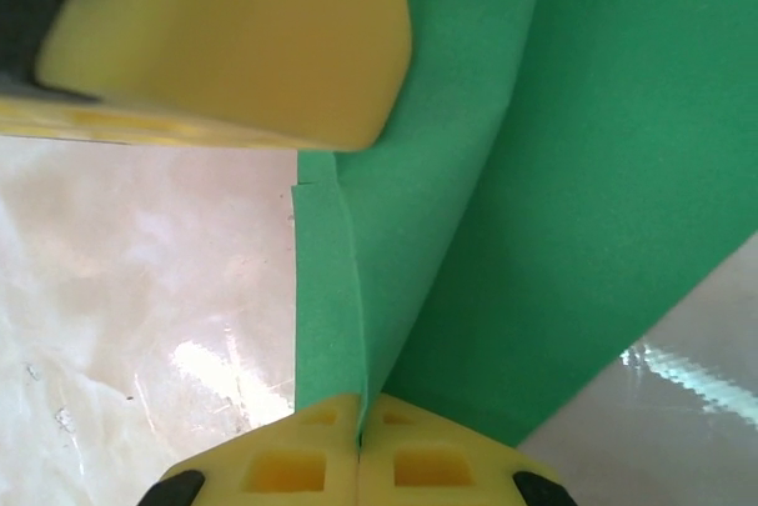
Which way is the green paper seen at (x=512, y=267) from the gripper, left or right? right
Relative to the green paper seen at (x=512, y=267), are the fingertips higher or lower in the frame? lower
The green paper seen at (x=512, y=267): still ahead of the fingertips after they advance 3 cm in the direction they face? no
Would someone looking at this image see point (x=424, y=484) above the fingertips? no
